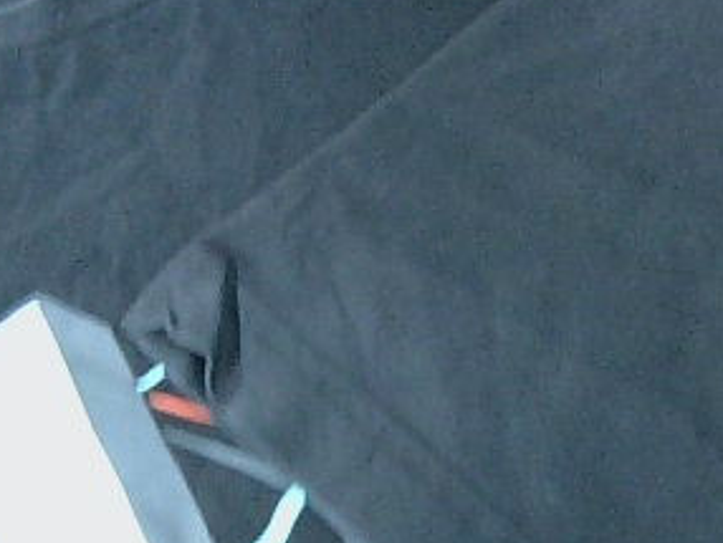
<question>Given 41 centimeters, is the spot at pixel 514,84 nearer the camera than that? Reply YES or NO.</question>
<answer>YES</answer>
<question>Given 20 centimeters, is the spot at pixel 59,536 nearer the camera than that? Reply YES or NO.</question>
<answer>NO</answer>
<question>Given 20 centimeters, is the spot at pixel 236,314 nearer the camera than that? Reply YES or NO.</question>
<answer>NO</answer>
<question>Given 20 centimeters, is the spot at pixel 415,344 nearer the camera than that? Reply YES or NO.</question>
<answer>NO</answer>
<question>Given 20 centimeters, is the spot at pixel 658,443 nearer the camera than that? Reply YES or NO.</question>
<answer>NO</answer>
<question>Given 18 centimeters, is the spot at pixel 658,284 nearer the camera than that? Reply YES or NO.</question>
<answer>NO</answer>
